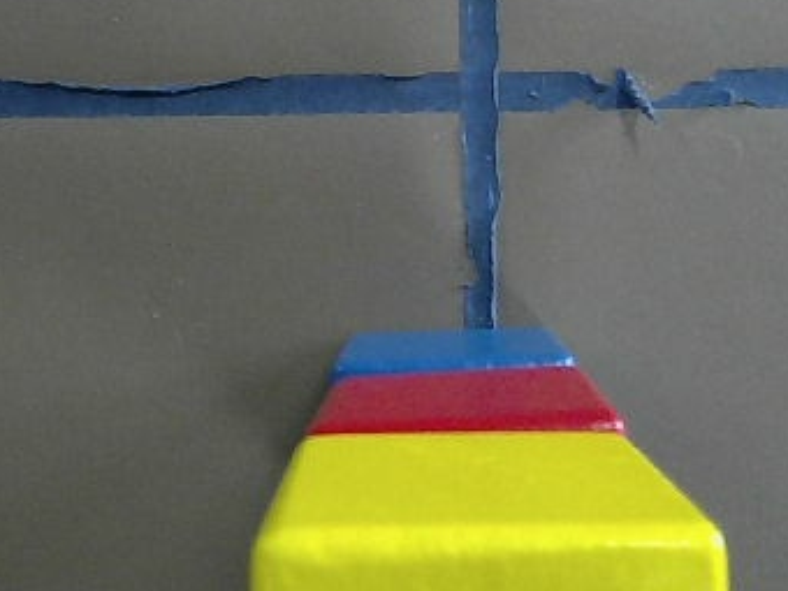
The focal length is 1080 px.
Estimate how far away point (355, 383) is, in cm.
20.3
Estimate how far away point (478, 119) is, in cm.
26.6
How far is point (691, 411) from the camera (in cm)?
26.2
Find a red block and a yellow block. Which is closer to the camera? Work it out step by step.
Red block: pixel (504, 397), depth ≈ 18.5 cm
Yellow block: pixel (422, 559), depth ≈ 12.1 cm
Depths: 12.1 < 18.5
Closer to the camera: yellow block
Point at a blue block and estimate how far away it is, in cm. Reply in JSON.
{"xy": [524, 341], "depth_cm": 24.1}
